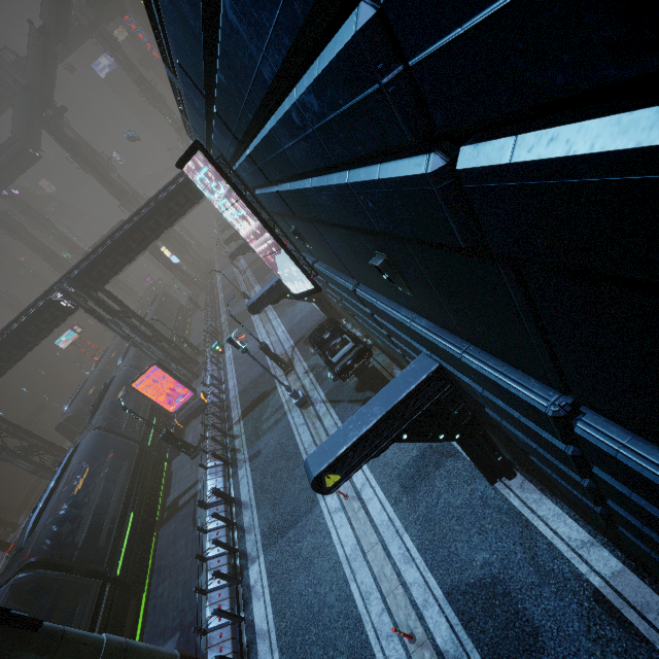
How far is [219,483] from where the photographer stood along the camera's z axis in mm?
15961

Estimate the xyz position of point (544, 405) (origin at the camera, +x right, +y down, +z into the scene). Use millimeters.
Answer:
(2534, 893, 3889)

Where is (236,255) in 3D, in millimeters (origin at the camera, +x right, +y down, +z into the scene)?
(-9395, -7422, 33219)

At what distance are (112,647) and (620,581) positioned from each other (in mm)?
12306

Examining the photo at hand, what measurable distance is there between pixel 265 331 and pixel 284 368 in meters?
8.12

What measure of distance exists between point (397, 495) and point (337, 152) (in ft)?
34.0

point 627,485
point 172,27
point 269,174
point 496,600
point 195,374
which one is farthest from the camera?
point 195,374

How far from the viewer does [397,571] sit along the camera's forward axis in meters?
9.10

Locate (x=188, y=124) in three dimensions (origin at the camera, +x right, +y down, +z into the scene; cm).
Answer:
(-671, -981, 1573)

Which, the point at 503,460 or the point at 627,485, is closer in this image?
the point at 627,485

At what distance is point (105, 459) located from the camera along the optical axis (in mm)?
19594

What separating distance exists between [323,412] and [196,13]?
14.1 m

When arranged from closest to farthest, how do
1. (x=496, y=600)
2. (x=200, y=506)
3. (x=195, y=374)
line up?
1. (x=496, y=600)
2. (x=200, y=506)
3. (x=195, y=374)

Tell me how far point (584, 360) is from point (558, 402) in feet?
3.82

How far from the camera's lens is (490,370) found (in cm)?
462

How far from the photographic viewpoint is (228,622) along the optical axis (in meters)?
10.7

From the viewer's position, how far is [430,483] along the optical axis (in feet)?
33.4

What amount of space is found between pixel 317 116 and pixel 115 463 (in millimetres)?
23991

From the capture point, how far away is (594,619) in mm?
6441

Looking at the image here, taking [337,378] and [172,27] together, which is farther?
[337,378]

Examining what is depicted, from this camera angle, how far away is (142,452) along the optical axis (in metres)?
20.5

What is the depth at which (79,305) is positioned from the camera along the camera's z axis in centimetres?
2392

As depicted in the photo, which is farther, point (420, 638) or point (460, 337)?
point (420, 638)
